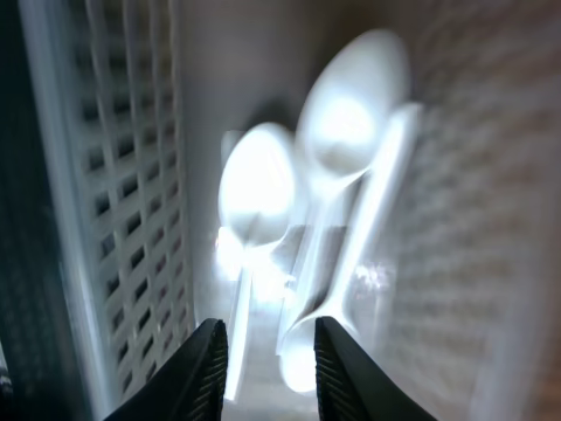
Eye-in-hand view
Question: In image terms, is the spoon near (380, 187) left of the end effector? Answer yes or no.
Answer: No

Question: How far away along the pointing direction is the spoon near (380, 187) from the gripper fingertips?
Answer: 89 millimeters

